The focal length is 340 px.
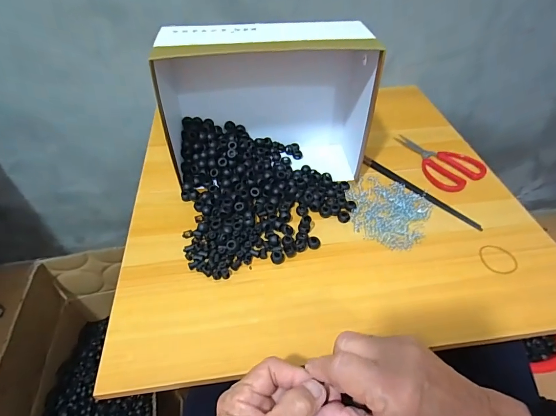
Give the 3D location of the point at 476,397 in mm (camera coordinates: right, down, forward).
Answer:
(138, 132, 238)

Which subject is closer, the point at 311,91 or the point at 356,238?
the point at 356,238

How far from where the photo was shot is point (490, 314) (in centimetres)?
41.0

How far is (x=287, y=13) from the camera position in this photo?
0.677 m

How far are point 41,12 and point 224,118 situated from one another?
367 mm

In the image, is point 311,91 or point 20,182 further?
point 20,182

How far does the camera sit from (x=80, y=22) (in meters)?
0.619

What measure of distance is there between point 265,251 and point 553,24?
84.9 centimetres

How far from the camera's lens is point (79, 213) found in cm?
97.6

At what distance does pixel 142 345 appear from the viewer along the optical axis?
14.92 inches

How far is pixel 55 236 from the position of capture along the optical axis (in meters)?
1.012

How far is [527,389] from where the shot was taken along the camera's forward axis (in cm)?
44.1

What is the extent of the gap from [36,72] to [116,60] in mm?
161

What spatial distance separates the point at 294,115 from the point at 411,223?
0.268 metres

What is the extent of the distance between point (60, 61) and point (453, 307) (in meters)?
0.774

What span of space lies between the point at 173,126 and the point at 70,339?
587mm

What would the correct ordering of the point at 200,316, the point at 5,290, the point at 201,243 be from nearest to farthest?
the point at 200,316, the point at 201,243, the point at 5,290

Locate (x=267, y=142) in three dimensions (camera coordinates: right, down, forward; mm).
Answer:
(-18, -117, 612)

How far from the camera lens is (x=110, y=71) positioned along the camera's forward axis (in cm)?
67.0

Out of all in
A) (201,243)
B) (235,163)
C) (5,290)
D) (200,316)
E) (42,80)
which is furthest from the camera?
(5,290)

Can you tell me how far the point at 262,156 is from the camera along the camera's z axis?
594 millimetres

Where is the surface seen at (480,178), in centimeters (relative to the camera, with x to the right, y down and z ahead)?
(34.3, -5.0, 58.0)

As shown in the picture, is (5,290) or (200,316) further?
(5,290)
